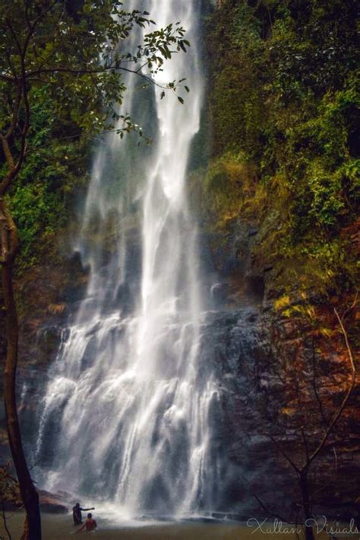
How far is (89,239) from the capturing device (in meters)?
22.6

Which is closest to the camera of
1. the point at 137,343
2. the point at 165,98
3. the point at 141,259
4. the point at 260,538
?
the point at 260,538

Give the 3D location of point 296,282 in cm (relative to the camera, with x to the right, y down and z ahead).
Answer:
(320, 35, 1279)

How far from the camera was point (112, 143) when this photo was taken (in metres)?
25.8

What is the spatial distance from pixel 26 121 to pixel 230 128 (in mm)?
15355

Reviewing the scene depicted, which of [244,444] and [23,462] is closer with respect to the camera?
[23,462]

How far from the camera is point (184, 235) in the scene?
67.9 feet

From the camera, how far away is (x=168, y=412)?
13.3 m

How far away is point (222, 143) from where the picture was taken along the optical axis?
70.1 feet

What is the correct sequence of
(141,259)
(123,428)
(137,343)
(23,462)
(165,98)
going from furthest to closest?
1. (165,98)
2. (141,259)
3. (137,343)
4. (123,428)
5. (23,462)

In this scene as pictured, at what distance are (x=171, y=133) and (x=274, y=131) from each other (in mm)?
8866

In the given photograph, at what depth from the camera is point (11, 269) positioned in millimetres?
6285

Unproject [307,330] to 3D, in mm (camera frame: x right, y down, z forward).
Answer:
(3236, 1526, 11859)

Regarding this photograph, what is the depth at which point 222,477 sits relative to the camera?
1178cm

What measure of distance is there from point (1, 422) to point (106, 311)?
563 cm

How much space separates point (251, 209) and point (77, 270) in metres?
8.61

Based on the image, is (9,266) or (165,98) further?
(165,98)

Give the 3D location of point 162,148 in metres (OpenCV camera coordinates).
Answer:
(-0.89, -6.33, 24.28)

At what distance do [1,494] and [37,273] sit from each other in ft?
51.8

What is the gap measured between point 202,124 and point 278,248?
11.3 m

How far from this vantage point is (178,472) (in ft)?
40.1

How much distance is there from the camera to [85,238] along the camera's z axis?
2270 cm

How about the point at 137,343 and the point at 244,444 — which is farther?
the point at 137,343
